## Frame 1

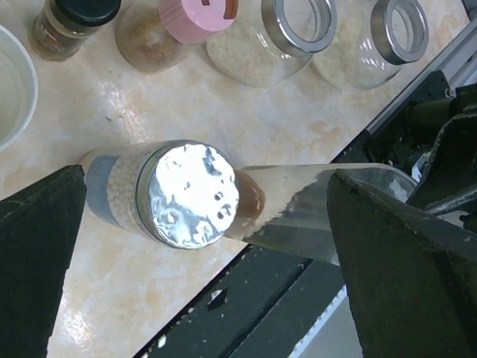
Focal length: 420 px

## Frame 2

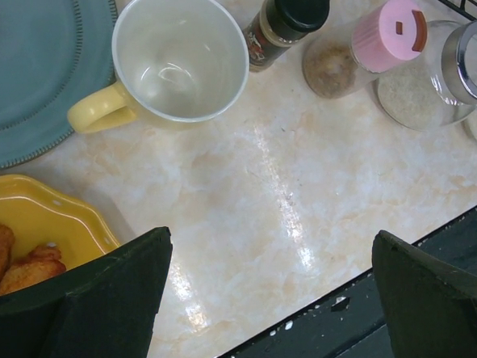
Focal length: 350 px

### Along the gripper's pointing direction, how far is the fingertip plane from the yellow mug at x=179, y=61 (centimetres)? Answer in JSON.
{"value_cm": 19.1}

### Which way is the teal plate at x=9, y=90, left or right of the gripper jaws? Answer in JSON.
{"value": "left"}

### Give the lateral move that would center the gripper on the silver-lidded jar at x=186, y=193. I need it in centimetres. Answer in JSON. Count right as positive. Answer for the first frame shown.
{"right_cm": -0.8}

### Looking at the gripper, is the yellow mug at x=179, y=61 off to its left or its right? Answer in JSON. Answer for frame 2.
{"value": "left"}

